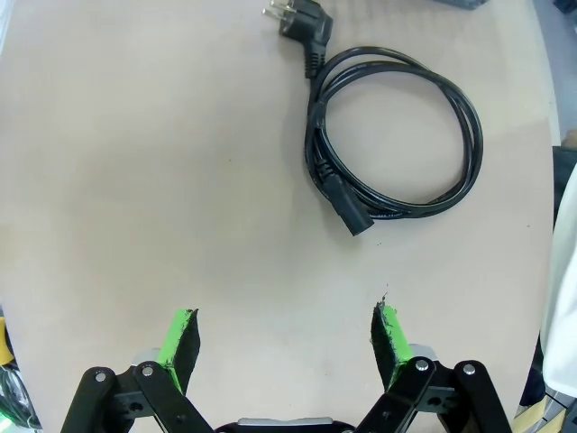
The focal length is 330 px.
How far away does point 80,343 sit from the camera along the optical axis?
9.60 inches

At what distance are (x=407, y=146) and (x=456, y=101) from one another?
0.066 m

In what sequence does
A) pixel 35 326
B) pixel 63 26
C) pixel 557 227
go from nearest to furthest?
1. pixel 63 26
2. pixel 35 326
3. pixel 557 227

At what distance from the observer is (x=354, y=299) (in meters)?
0.263

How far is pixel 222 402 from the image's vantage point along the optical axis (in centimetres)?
26.1

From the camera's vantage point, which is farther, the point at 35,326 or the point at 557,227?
the point at 557,227

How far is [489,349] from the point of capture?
0.934 ft

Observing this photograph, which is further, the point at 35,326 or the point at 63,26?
the point at 35,326

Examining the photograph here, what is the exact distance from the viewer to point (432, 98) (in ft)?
0.836

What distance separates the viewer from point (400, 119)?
0.832 feet

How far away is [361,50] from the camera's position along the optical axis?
0.221 metres

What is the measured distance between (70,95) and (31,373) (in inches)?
11.17

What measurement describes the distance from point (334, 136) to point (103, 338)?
264mm

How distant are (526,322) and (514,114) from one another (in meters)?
0.229

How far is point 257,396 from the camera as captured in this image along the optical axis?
0.263 metres

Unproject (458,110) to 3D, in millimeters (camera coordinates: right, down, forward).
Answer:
(153, -102, 253)

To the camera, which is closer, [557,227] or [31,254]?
[31,254]

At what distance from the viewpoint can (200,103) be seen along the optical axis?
9.33 inches

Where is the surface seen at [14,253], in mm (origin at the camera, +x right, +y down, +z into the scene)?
(-260, 28, 230)

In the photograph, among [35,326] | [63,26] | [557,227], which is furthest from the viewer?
[557,227]

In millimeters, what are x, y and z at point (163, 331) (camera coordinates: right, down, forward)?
(-105, 90, 250)

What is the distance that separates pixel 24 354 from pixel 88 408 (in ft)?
0.893

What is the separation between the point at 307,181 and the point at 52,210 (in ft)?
0.729
